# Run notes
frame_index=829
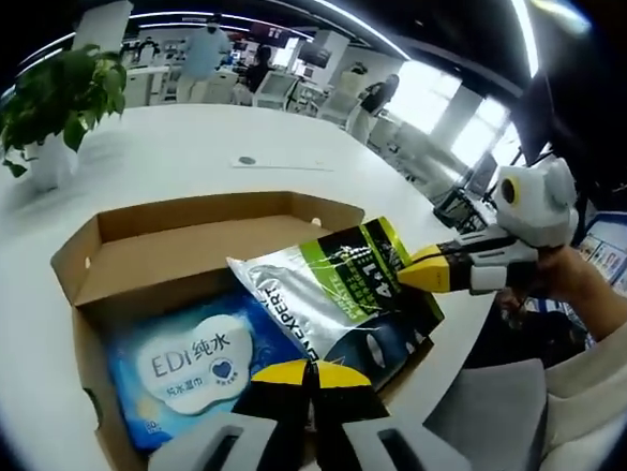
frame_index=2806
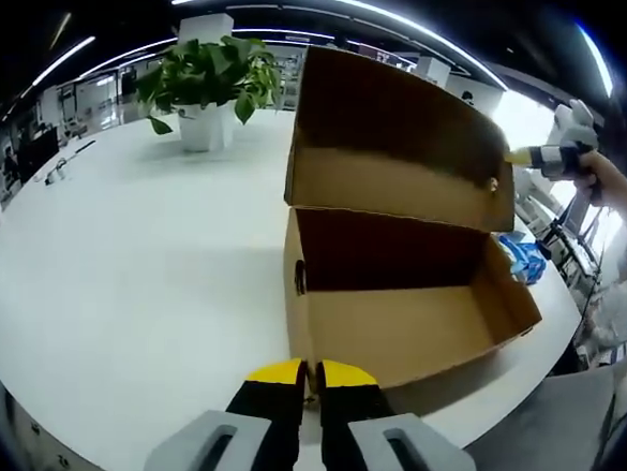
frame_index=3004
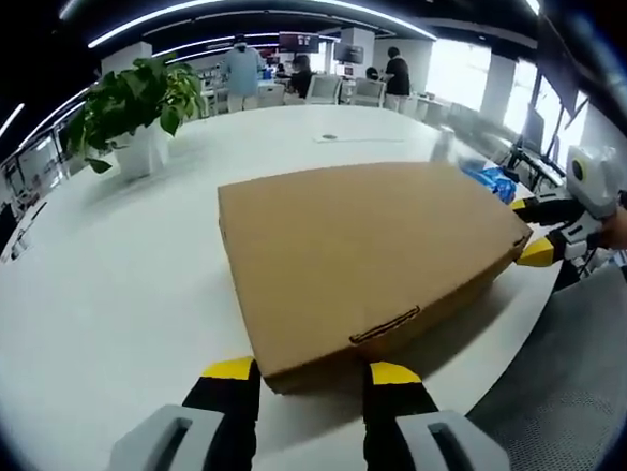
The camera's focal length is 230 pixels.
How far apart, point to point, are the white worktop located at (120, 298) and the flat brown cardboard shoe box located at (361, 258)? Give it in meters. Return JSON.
{"value_m": 0.269}
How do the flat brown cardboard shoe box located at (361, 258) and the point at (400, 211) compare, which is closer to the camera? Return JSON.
{"value": "flat brown cardboard shoe box located at (361, 258)"}
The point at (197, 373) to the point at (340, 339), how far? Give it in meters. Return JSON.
{"value_m": 0.141}
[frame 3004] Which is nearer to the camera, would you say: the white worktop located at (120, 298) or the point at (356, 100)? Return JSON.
{"value": "white worktop located at (120, 298)"}
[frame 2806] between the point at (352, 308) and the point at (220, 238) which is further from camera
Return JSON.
{"value": "point at (220, 238)"}
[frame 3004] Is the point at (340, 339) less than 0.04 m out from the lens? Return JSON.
{"value": false}
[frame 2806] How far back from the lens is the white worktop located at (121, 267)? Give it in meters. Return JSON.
{"value_m": 0.213}
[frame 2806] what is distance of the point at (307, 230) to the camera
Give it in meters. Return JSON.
{"value_m": 0.204}
